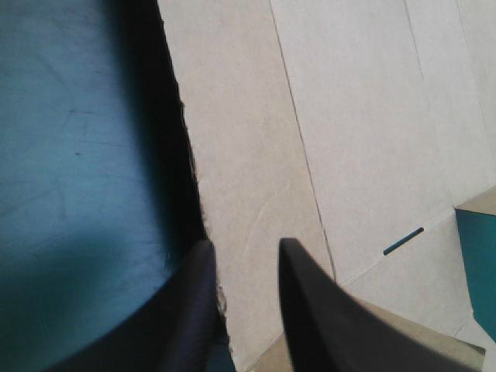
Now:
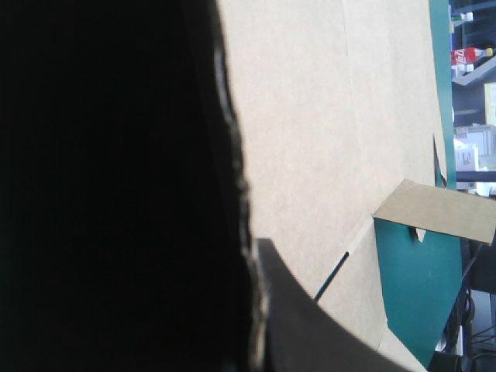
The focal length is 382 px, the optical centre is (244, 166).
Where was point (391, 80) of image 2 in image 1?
[479, 97]
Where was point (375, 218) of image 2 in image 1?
[457, 210]
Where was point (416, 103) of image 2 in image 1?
out of view
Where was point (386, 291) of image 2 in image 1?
[472, 283]
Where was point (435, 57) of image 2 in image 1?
out of view
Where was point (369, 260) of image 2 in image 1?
[449, 245]
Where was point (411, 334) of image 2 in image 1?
out of view
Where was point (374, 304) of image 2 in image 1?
[456, 287]
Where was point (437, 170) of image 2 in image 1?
out of view
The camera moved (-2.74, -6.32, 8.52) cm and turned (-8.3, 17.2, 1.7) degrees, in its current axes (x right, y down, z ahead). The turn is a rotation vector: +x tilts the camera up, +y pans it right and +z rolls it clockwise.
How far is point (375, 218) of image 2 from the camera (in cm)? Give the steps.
In image 1: (457, 210)
Lens distortion: small
Corrected for the turn = (457, 210) rotated by (8.3, -17.2, -1.7) degrees = (324, 148)
Shift in y = 148 - 218 = -70 px
Pixels from centre = 148 - 166 = -18 px
Depth = (focal length * move down - pixels from centre * move ahead) / shift = (382 * (-6.32) - (-18) * 8.52) / (-70) = (-2414.24 - (-153.36)) / (-70) = -2260.88 / (-70) = 32.3 cm
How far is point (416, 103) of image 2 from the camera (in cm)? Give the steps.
In image 1: out of view, so can't triangulate
Depth: about 47.6 cm
